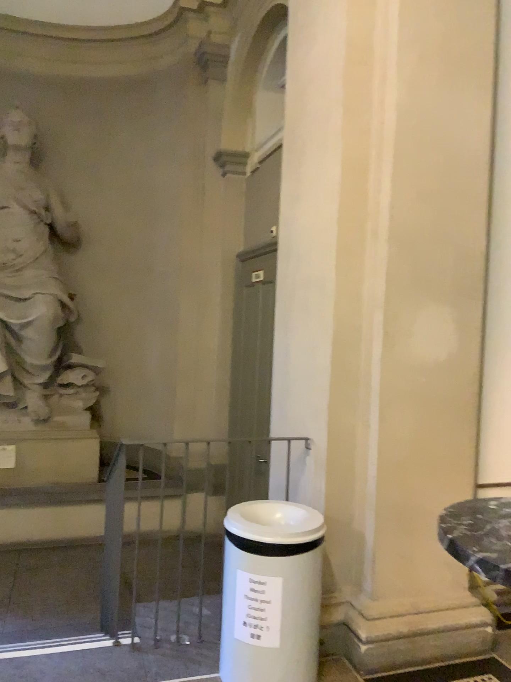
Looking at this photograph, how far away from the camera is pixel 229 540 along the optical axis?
2.48m

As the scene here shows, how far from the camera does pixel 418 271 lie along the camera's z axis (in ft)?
8.96

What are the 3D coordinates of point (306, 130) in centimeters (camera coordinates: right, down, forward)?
(29, -115, 320)

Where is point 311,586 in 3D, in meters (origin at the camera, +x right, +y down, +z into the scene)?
(0.25, 1.09, 2.44)

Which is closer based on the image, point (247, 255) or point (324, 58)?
point (324, 58)

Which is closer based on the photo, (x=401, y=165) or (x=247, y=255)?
(x=401, y=165)

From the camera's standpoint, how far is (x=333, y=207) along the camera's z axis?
2.86 meters

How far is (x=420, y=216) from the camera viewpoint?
2725 millimetres

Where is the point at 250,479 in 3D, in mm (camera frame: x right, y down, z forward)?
(-35, 1206, 4691)

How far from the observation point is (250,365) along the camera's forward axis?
4.75 meters

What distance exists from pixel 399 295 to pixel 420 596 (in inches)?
57.8

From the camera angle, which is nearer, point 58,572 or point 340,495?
point 340,495

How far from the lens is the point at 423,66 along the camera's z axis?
8.87ft

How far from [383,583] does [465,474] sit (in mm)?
683

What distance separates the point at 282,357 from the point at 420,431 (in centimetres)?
97

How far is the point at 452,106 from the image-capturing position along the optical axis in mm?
2766

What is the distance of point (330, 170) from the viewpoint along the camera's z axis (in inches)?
114

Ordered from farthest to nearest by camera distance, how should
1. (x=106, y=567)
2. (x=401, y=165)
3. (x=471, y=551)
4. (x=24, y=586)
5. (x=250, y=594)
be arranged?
(x=24, y=586) > (x=106, y=567) > (x=401, y=165) > (x=250, y=594) > (x=471, y=551)

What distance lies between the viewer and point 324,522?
9.57ft

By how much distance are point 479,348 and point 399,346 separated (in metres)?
0.50

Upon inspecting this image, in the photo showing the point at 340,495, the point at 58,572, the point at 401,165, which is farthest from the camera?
the point at 58,572

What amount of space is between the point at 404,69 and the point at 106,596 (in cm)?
324

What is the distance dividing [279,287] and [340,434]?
1003 millimetres
